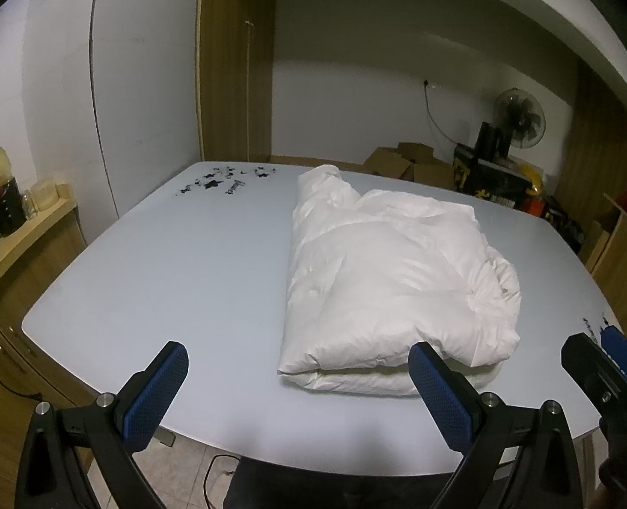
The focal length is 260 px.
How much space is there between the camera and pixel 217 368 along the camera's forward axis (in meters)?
0.249

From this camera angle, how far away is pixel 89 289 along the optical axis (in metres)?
0.340

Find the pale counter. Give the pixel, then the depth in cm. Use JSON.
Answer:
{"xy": [184, 279], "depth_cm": 37.7}

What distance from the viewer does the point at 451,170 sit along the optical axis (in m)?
1.571

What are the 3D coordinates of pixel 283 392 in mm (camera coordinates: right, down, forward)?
(-29, 136, 235)

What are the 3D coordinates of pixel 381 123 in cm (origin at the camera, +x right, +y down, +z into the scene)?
(53.1, -100.6, 179.8)

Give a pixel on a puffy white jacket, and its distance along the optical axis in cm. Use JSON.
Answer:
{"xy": [389, 287], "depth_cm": 23.5}

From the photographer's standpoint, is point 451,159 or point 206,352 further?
point 451,159

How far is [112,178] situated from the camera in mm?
503

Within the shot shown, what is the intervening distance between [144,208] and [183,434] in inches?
23.29

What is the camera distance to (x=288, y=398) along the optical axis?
0.230 meters

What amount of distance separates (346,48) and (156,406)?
6.988ft

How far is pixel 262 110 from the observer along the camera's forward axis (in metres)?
1.624

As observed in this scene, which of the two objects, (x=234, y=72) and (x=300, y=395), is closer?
(x=300, y=395)

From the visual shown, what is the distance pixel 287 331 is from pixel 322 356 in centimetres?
5.8

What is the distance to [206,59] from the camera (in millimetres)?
783

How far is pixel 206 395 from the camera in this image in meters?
0.221

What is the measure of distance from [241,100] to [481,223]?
1.294 meters

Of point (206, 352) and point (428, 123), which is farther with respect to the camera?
point (428, 123)
